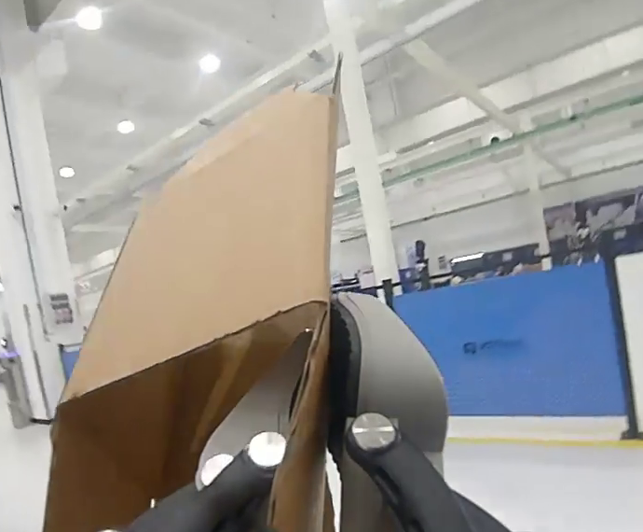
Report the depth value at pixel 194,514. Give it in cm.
7.0cm.
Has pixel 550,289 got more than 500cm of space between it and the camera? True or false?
False.
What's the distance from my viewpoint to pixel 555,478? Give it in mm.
2316mm.
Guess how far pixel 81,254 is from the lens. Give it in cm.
673.0cm.
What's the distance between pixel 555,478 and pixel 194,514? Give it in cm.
284.5cm.
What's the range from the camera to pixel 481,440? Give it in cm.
306.5cm.
